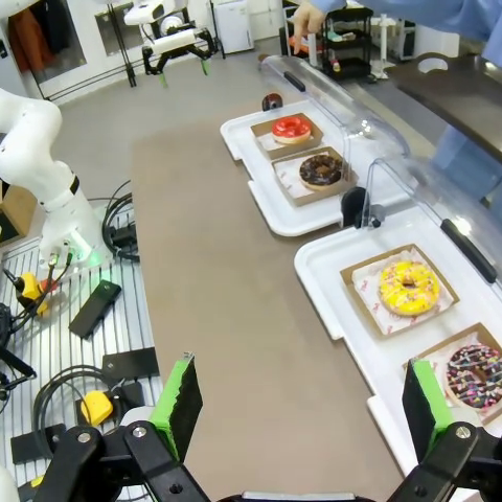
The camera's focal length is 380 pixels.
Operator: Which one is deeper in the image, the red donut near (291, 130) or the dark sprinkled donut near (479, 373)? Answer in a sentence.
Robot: Of the dark sprinkled donut near (479, 373) and the red donut near (291, 130), the one farther from the camera is the red donut.
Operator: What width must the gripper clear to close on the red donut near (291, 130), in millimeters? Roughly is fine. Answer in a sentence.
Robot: A grasp on the red donut near (291, 130) requires a jaw opening of about 89mm.
